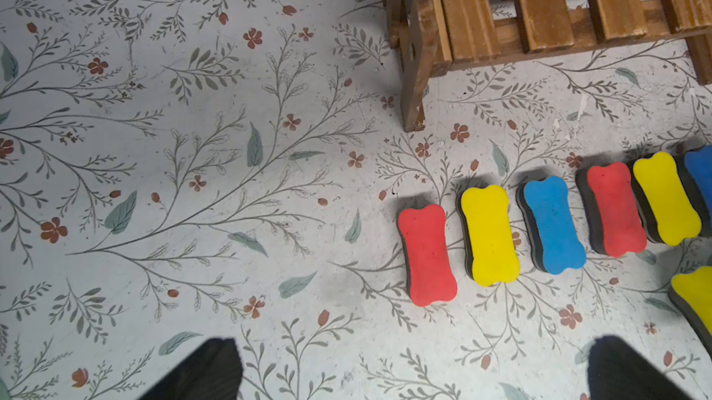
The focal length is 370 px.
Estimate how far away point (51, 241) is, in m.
0.284
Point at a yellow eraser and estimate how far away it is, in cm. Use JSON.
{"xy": [483, 202], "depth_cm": 29.6}
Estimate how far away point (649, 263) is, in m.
0.316
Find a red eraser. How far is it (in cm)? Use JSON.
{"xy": [421, 225], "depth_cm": 28.8}
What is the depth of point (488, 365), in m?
0.293
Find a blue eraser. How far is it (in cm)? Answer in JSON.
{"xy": [705, 165], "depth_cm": 31.3}
